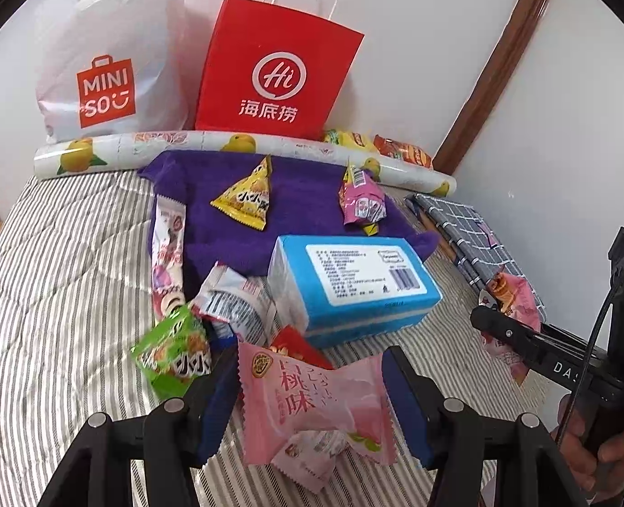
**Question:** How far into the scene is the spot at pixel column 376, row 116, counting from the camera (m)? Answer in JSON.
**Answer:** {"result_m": 0.623}

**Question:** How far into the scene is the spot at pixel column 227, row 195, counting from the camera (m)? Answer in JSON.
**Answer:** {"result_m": 0.319}

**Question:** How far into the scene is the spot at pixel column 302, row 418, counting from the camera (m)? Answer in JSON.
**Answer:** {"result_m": 0.090}

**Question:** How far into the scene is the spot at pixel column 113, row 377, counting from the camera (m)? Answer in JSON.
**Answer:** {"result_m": 0.158}

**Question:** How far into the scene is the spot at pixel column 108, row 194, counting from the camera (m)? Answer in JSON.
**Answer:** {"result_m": 0.292}

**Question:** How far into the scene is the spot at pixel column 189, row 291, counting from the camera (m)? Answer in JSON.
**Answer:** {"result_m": 0.215}

